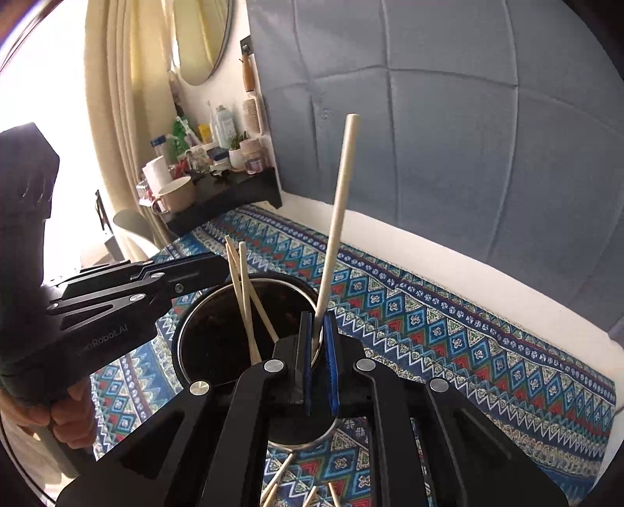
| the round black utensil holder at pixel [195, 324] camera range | 15.9 centimeters |
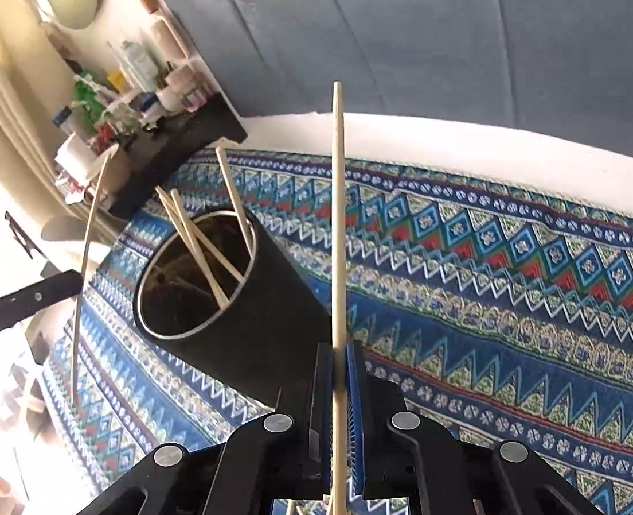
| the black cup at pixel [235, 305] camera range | 18.8 centimeters |
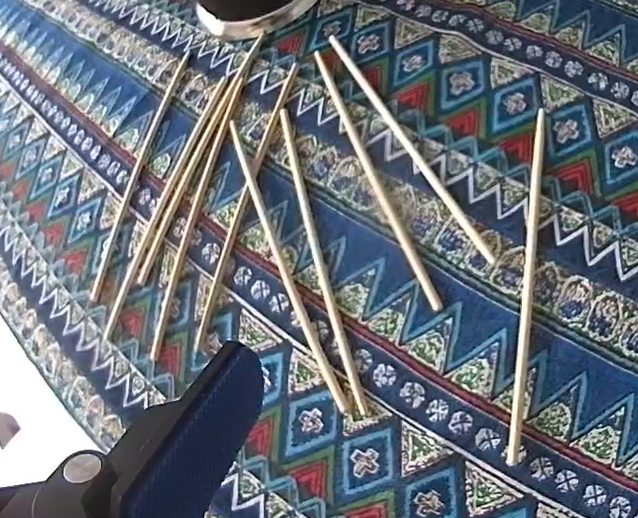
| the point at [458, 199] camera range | 30.6 centimeters |
